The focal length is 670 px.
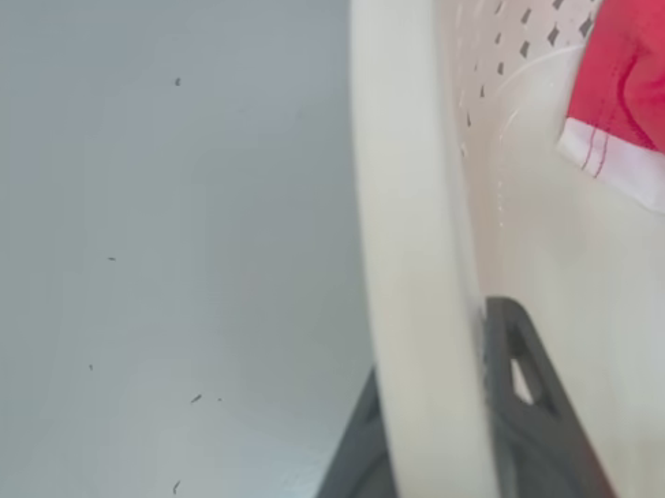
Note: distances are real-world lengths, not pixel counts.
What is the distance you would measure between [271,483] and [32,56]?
6.81 inches

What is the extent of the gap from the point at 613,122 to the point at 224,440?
0.171 meters

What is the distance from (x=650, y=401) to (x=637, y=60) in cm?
11.1

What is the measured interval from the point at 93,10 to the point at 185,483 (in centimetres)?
17.1

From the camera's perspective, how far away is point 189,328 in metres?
0.251

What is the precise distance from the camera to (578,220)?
0.218 metres

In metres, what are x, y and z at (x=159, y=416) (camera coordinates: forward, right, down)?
(0.249, -0.059, 0.058)

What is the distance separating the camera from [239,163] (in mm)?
254

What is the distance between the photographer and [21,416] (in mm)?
253

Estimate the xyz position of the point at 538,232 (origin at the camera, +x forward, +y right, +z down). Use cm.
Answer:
(21.6, 6.7, -0.6)

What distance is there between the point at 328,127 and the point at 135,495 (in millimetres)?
145

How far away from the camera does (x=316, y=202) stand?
0.819 ft

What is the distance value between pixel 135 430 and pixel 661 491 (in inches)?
7.05

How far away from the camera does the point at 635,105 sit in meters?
0.195

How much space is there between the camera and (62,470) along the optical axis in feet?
0.819

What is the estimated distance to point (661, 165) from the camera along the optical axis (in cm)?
20.3

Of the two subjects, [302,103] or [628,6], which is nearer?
[628,6]

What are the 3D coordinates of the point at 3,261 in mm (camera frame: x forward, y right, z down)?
(259, -111, 5)

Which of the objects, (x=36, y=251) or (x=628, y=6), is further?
(x=36, y=251)

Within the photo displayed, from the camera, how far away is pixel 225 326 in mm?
249
